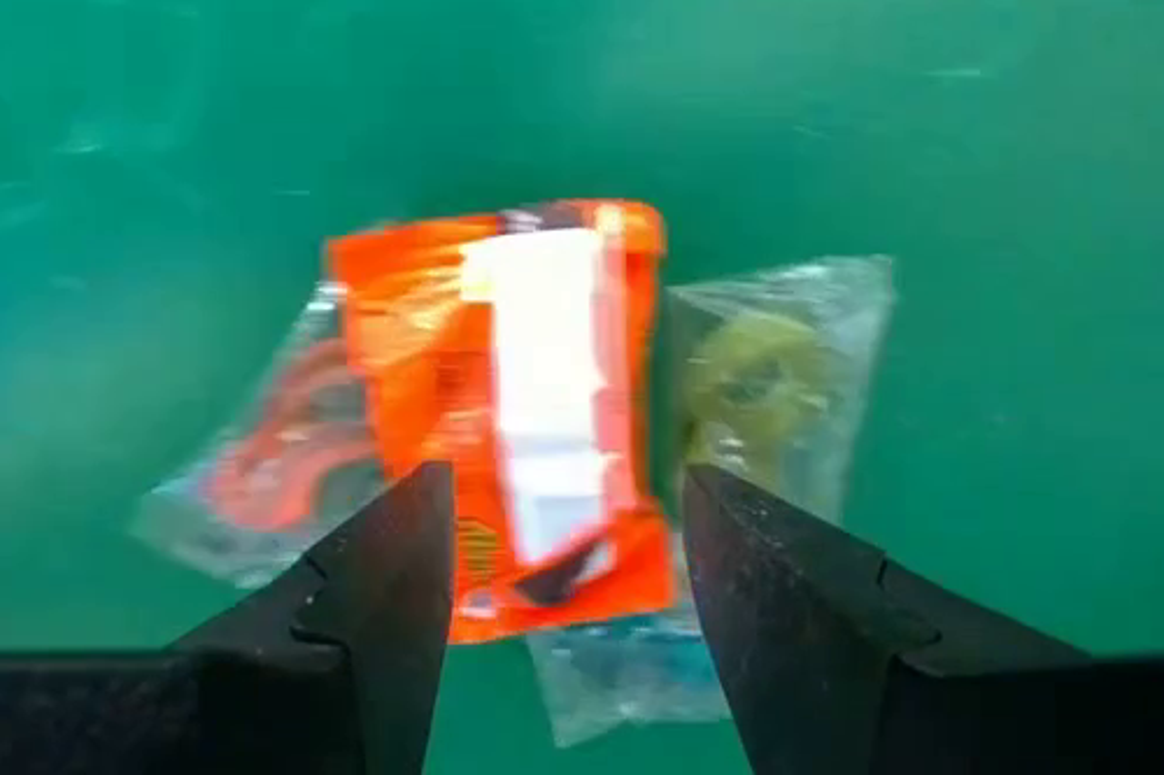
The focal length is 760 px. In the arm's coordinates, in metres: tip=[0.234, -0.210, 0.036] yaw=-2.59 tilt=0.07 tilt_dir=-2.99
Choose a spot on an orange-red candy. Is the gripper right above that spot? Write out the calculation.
Orange-red candy: pixel (508, 413)
Where the gripper would land: (562, 458)
Error right in the picture ≈ -0.007 m
Error up in the picture ≈ 0.007 m
Picture right, in the arm's axes = (cos(yaw), sin(yaw)) = (cos(-2.59), sin(-2.59)) = (-0.852, -0.524)
Picture up, in the arm's axes = (-sin(yaw), cos(yaw)) = (0.524, -0.852)
Move = error right · picture right + error up · picture up = -0.007 · (-0.852, -0.524) + 0.007 · (0.524, -0.852) = (0.010, -0.002) m
New position = tip + move = (0.234, -0.210) + (0.010, -0.002) = (0.244, -0.212) m
Distance to move = √(0.010² + (-0.002)²) = 0.010 m
Lined up (within 0.02 m)? 0.010 < 0.02, so yes
